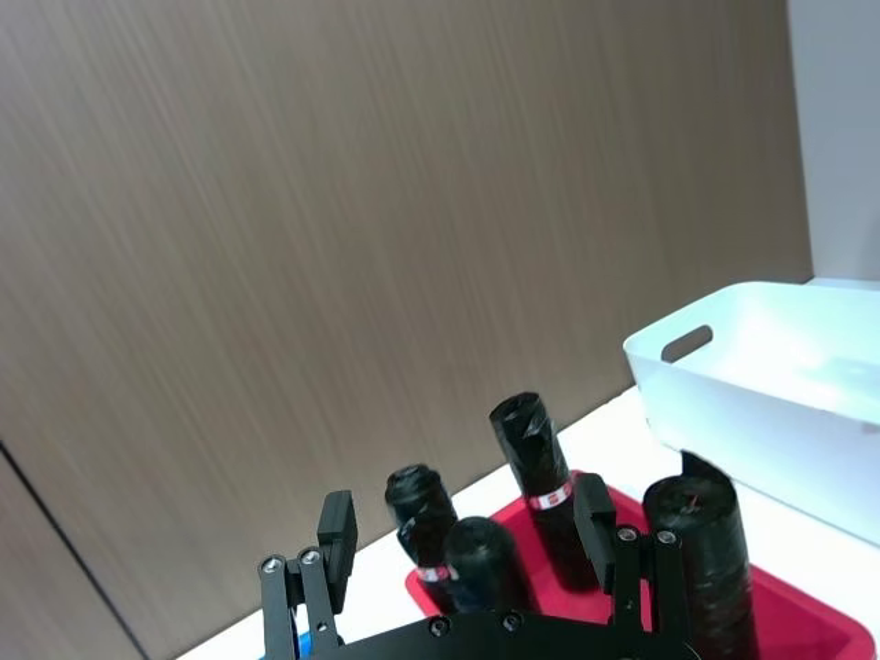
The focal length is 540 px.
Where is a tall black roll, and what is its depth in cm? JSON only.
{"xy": [520, 422], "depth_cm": 39.3}
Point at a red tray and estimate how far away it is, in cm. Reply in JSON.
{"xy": [799, 629], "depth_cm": 30.1}
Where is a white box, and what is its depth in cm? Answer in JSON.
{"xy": [774, 399], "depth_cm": 40.1}
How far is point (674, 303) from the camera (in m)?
0.714
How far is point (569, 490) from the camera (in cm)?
41.0
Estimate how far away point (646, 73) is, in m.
0.639
